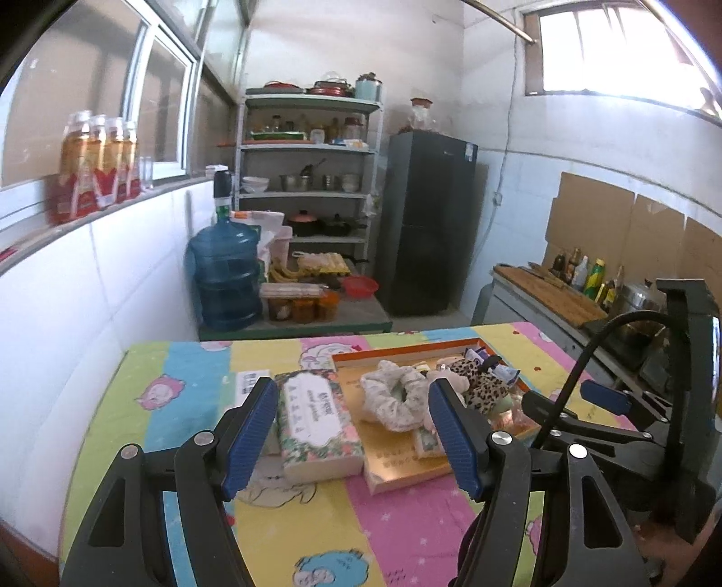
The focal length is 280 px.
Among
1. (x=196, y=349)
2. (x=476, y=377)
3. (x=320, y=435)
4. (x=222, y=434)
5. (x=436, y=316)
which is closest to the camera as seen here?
(x=222, y=434)

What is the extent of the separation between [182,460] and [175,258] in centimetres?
89.5

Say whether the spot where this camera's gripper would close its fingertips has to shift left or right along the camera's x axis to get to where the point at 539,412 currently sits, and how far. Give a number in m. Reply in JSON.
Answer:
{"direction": "right", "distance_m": 0.124}

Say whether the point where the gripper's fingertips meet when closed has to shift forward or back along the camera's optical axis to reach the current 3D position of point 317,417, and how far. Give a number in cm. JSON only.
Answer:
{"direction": "forward", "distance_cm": 16.0}

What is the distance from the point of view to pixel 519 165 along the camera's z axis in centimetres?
156.4

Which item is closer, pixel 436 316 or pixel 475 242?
pixel 475 242

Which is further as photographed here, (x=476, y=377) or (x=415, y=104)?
(x=415, y=104)

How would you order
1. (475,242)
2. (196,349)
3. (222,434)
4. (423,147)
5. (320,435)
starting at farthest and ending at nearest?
(475,242) > (423,147) > (196,349) > (320,435) > (222,434)

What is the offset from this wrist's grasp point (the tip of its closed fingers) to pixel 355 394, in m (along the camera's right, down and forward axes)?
(-0.001, 0.092, 0.271)

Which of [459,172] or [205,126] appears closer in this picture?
[205,126]

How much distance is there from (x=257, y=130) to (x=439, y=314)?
218.1 cm

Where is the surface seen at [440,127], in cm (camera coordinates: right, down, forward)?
(78.5, -168.4, 210.8)

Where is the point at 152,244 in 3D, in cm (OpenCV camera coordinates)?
(-53.0, -16.7, 57.1)

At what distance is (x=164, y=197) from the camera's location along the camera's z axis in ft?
2.02

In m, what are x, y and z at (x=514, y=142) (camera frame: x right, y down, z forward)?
(1.174, -1.233, 1.555)

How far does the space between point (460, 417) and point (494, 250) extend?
2217 millimetres

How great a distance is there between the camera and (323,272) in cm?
150.0

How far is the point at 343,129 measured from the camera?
6.217 ft

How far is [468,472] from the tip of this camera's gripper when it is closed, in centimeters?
7.0

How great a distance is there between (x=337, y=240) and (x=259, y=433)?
6.755 feet

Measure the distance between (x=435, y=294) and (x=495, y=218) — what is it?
821 mm

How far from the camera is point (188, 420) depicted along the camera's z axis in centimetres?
31.7

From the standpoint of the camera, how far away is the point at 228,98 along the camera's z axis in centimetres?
142.1

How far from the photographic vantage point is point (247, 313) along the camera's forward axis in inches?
41.35

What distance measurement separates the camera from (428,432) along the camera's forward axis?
0.32 m

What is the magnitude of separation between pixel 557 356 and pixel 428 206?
64.13 inches

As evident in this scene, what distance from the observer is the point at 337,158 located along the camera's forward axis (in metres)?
2.04
